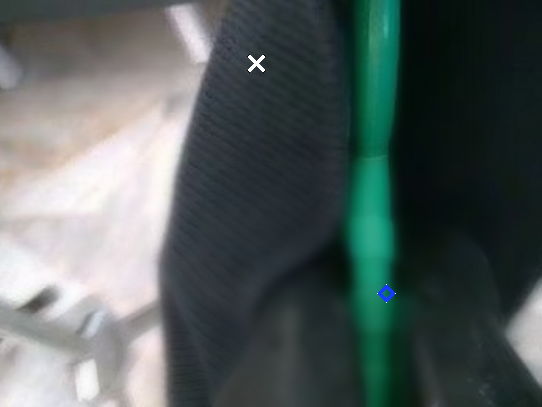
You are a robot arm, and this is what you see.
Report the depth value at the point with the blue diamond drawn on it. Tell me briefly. About 0.077 m from the camera.
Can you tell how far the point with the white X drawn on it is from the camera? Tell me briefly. Maybe 0.082 m.
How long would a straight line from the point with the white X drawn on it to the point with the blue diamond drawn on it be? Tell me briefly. approx 0.034 m
